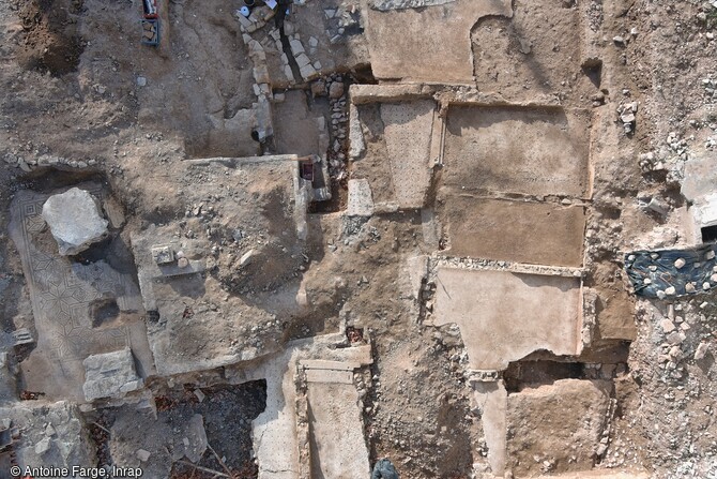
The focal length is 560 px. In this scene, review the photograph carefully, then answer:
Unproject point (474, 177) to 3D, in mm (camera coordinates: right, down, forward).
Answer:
(1538, -822, 7469)

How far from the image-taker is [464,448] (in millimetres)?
7469

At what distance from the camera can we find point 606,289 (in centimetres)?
726

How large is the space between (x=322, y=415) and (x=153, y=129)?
4.35 m

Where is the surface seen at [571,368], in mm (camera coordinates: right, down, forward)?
(2894, 1741, 7645)

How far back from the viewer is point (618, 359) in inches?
293

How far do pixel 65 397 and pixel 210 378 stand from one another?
76.9 inches

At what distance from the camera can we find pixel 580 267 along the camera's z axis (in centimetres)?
738

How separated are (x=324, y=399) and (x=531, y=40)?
546 centimetres

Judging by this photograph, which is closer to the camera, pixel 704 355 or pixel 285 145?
pixel 704 355

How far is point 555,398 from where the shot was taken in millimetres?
7266

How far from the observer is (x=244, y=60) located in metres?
7.91

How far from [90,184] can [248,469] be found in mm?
4477

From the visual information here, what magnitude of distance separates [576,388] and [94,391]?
6266mm

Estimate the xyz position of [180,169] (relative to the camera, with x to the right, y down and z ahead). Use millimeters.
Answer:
(-2304, -900, 7293)

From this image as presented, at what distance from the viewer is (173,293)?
7.30 meters

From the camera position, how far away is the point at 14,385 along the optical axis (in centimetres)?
748

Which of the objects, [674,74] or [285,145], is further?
[285,145]

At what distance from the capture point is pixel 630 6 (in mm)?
7160

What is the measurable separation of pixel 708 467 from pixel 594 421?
50.6 inches
